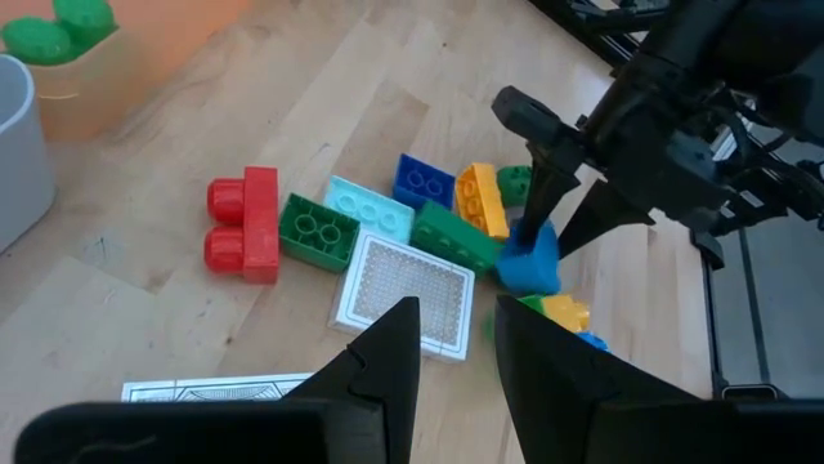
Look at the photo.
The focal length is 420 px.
<question>Which one is more distant from the lens: the orange bin or the small green brick seen at (447,237)? Tell me briefly.</question>
<answer>That's the small green brick.</answer>
<question>Is the breadth of the blue brick seen at (425,184) smaller than 92 millimeters? (Y/N)</question>
<answer>Y.</answer>
<question>What's the small green brick seen at (447,237)'s width (mm)? Tell me briefly.</question>
<answer>Best guess: 30 millimeters.</answer>
